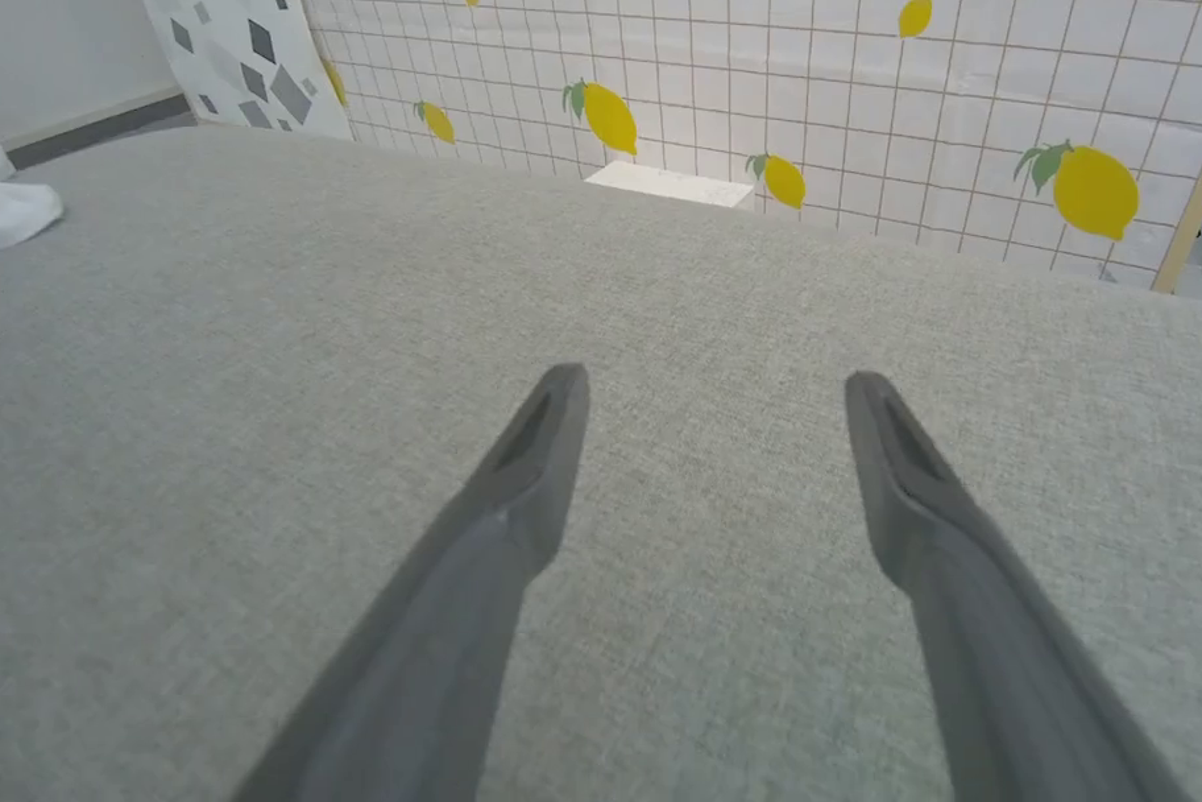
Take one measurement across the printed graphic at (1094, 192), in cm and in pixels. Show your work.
Real size ≈ 11.4 cm
Endpoints: (1024, 154), (1133, 213)
Size in pixels = √((1133 − 1024)² + (213 − 154)²) = 124 px
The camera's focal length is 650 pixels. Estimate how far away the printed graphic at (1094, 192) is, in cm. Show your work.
Distance from the camera = focal length × real size / size in pixels = 650 × 11.4 / 124 = 59.8 cm
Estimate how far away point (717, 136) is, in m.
0.780
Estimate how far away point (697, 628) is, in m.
0.118
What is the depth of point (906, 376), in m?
0.173
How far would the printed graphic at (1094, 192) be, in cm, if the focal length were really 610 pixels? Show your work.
Distance from the camera = focal length × real size / size in pixels = 610 × 11.4 / 124 = 56.1 cm
